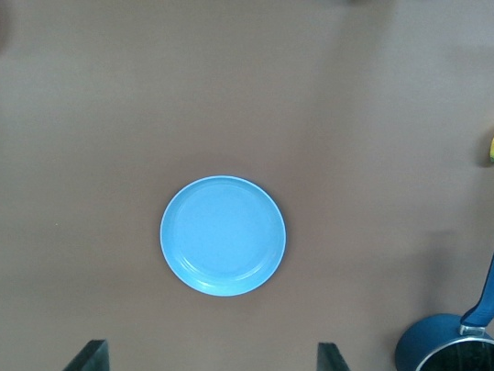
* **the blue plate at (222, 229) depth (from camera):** 22.6 inches
